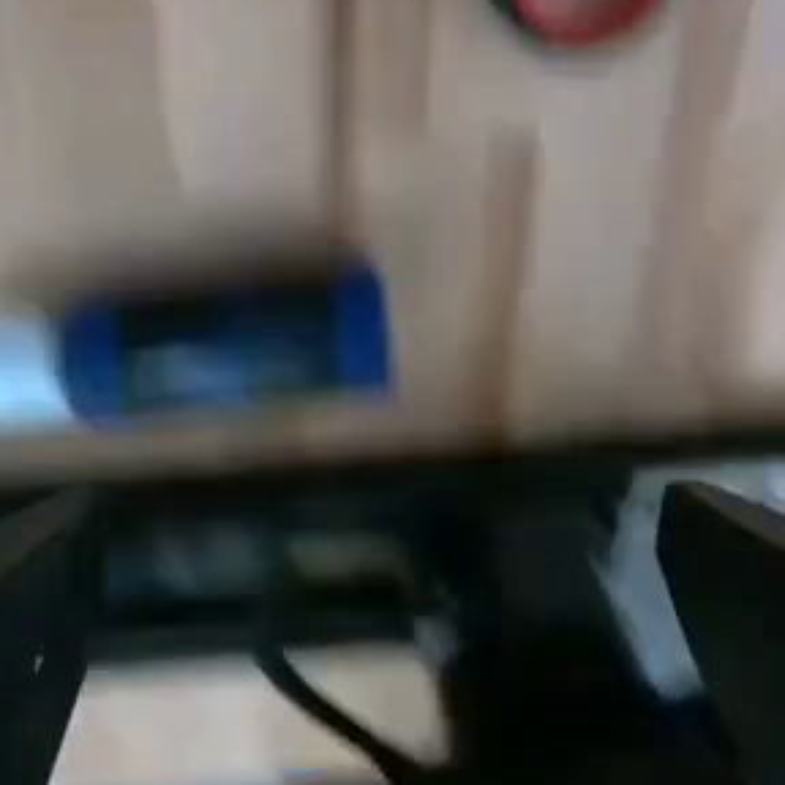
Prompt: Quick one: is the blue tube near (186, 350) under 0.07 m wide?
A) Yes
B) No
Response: A) Yes

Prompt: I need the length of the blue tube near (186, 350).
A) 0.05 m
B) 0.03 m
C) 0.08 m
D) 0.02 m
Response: C) 0.08 m

